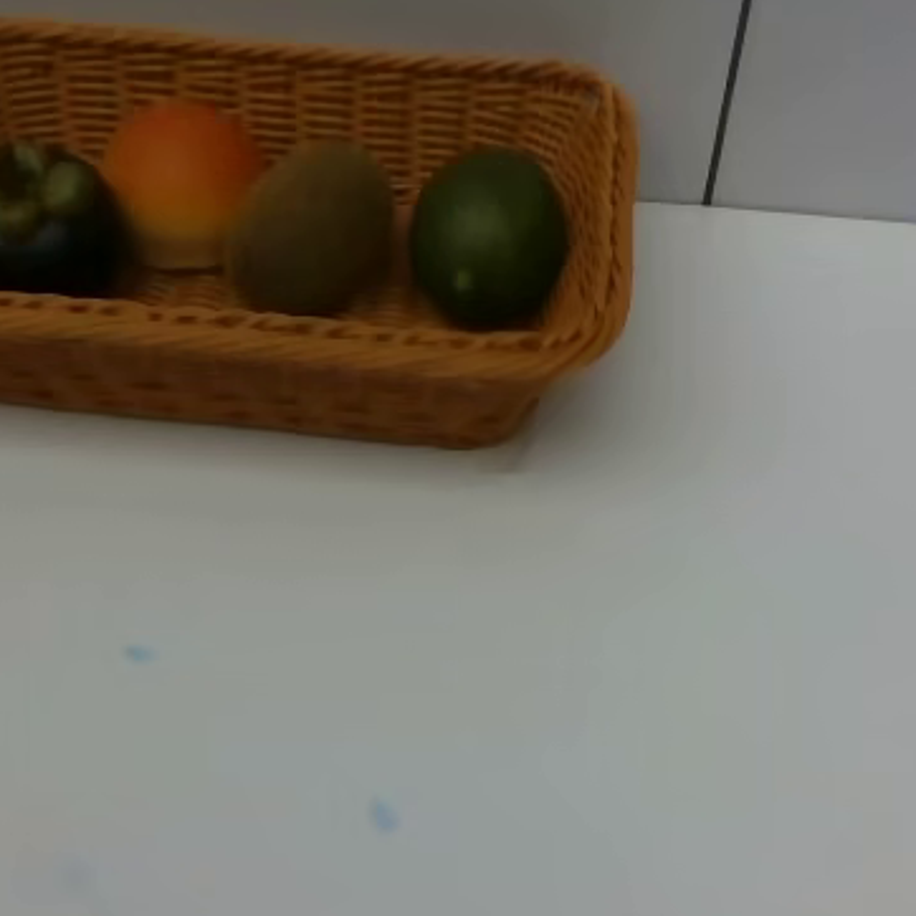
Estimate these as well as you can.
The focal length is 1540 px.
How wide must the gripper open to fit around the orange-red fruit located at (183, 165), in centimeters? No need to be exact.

6 centimeters.

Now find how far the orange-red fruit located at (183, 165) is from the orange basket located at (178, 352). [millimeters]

119 millimeters.

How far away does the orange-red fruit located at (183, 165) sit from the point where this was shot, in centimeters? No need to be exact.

60 centimeters.

